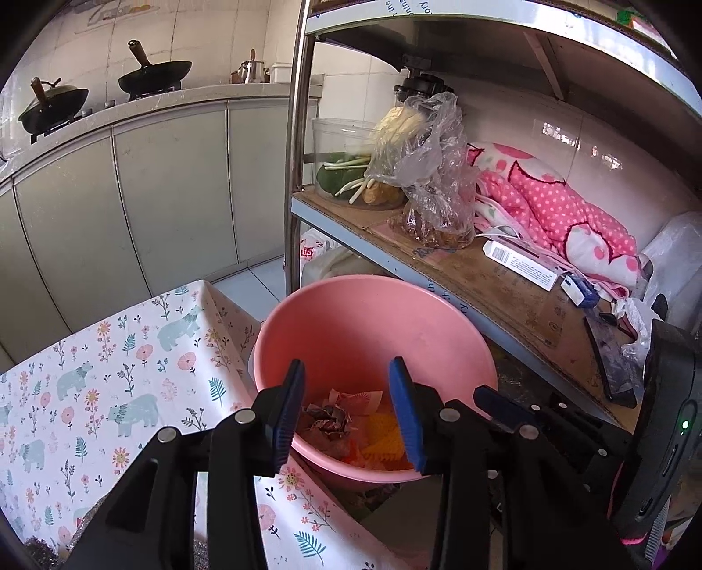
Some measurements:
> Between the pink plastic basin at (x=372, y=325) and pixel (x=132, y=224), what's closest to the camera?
The pink plastic basin at (x=372, y=325)
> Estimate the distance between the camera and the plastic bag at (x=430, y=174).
304 mm
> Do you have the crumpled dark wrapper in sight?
Yes
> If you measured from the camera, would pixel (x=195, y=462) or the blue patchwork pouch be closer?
Blue patchwork pouch not found
